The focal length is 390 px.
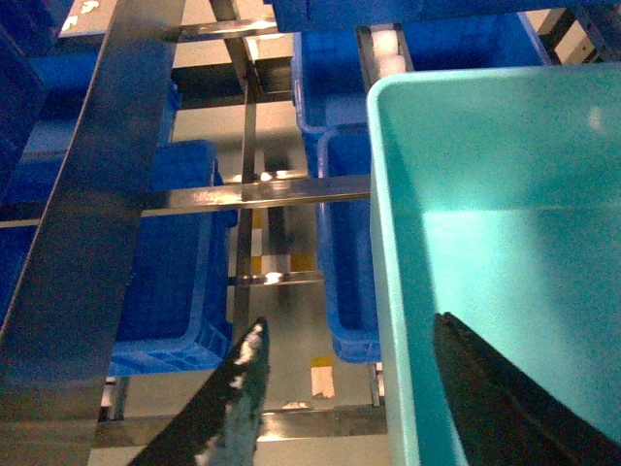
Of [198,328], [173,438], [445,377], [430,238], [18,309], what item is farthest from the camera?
[198,328]

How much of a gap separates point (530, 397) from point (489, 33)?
0.864 metres

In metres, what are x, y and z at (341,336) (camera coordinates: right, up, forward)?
(0.023, -0.105, 0.442)

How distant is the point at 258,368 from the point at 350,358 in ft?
1.460

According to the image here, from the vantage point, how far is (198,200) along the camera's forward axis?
313 millimetres

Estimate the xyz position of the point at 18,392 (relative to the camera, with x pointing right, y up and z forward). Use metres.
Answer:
(-0.142, -0.071, 0.185)

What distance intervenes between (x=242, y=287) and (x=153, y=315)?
14.5 centimetres

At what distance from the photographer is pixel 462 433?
0.292 ft

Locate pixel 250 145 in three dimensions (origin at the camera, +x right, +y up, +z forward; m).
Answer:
(-0.144, 0.204, 0.820)

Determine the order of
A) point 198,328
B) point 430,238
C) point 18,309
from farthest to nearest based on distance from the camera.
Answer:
point 198,328 > point 430,238 > point 18,309

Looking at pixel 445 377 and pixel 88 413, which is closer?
pixel 445 377

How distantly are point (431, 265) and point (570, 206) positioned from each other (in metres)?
0.094

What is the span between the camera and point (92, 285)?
242 millimetres

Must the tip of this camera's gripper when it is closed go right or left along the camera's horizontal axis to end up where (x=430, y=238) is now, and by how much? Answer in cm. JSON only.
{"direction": "right", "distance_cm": 6.5}

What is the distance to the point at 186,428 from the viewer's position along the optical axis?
6.5 centimetres

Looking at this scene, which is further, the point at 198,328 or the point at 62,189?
the point at 198,328

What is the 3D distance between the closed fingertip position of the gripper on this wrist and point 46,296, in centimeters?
18.5

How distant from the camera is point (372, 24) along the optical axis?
34.3 centimetres

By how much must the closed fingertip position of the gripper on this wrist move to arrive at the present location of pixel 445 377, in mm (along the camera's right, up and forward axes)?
(22, -10, -4)

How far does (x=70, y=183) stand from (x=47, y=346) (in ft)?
0.309

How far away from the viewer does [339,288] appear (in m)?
0.510

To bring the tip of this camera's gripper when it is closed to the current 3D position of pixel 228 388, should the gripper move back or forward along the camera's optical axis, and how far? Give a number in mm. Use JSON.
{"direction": "back", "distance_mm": 27}

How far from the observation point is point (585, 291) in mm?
245

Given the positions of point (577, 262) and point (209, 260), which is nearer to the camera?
point (577, 262)

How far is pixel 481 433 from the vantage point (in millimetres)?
78

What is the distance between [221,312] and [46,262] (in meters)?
0.367

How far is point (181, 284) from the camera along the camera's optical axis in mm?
617
